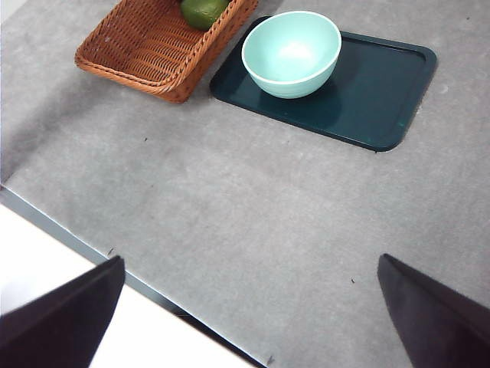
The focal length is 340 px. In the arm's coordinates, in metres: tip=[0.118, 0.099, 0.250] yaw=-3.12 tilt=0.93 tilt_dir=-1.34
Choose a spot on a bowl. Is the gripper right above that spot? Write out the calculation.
Bowl: pixel (291, 54)
Spot straight below the gripper: (317, 341)
Gap right in the image ≈ -0.002 m
Gap up in the image ≈ 0.349 m
Image right, in the arm's axes = (cos(yaw), sin(yaw)) = (cos(-3.12), sin(-3.12)) = (-1.000, -0.022)
Image up, in the arm's axes = (-sin(yaw), cos(yaw)) = (0.022, -1.000)
Move = gap right * image right + gap up * image up = -0.002 * (-1.000, -0.022) + 0.349 * (0.022, -1.000) = (0.010, -0.349) m
Goal = tip + move = (0.118, 0.099) + (0.010, -0.349) = (0.128, -0.250) m
Distance to move = sqrt(0.010^2 + (-0.349)^2) = 0.349 m
Lined up (within 0.02 m)? 0.349 >= 0.02, so no
